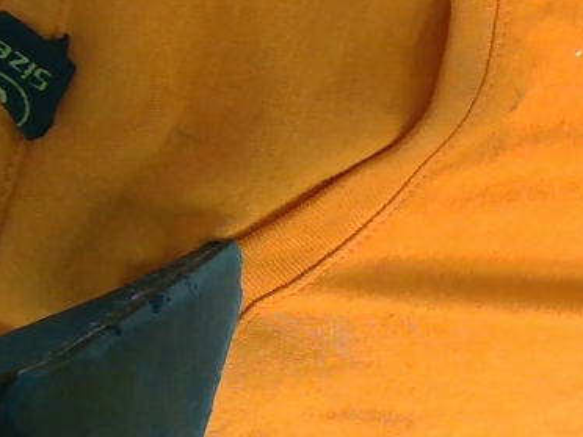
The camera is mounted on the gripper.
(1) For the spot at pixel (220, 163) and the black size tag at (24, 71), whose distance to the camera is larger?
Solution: The spot at pixel (220, 163).
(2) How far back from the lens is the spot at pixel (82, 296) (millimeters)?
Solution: 148 mm.
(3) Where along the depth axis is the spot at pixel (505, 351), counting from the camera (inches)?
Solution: 8.7 in.
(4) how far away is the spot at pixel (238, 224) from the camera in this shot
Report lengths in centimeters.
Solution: 15.2 cm.
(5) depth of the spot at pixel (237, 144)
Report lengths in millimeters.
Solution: 140 mm.
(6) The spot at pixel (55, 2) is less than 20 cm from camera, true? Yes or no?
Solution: Yes.
